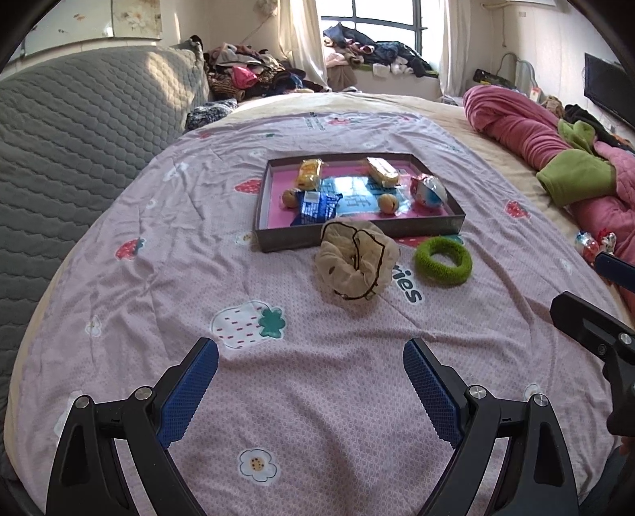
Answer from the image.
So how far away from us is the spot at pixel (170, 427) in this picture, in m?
Looks like 0.057 meters.

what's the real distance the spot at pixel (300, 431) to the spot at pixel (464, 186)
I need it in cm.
That's roughly 50.7 centimeters.

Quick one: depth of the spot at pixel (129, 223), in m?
Around 0.385 meters.

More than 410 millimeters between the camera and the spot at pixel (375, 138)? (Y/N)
Y

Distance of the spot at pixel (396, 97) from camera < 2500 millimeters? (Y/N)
Y

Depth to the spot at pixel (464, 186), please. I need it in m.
The depth is 0.435 meters.

